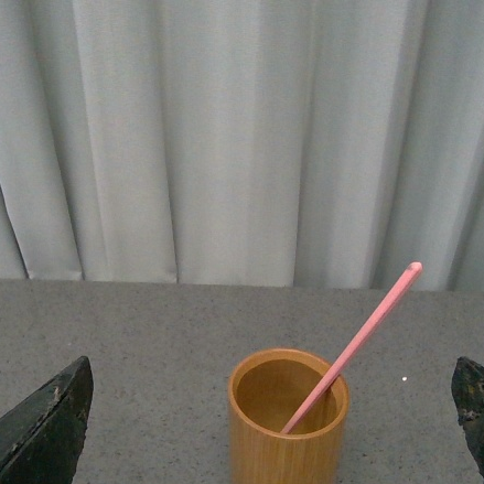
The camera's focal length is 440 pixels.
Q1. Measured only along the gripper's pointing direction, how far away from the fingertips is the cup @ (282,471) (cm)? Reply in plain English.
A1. In the pointing direction, the distance still to close between the jaws and the cup @ (282,471) is 10.5 cm.

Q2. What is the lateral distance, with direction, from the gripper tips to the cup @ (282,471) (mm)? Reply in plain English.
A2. The lateral move that lines the hand up with the cup @ (282,471) is 28 mm right.

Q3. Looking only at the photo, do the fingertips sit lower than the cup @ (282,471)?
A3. No.

